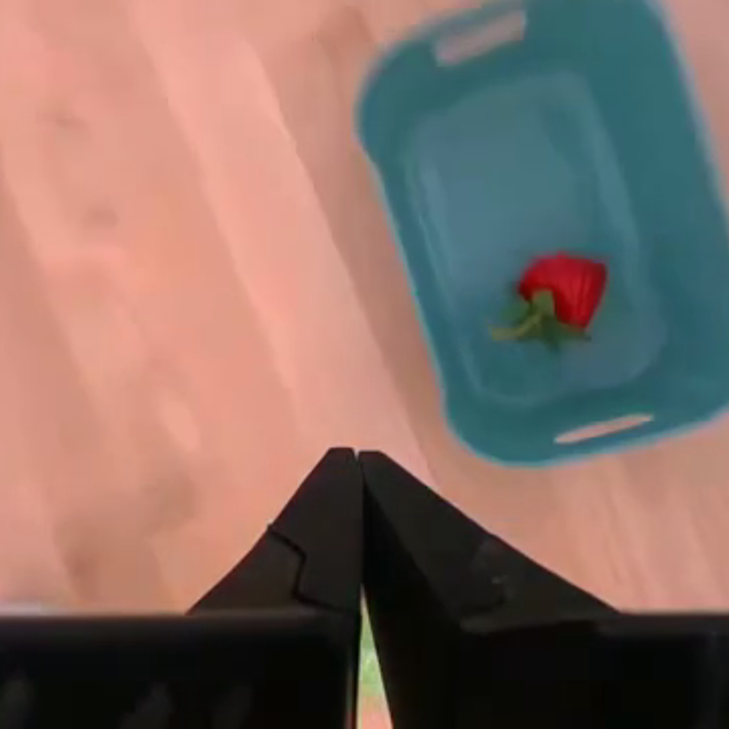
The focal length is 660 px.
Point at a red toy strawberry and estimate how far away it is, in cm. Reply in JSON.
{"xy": [565, 280], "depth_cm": 25.2}
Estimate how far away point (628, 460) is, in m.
0.27
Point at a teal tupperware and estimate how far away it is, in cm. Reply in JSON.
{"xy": [529, 112], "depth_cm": 27.4}
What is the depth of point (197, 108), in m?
0.31
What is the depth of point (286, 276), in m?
0.30
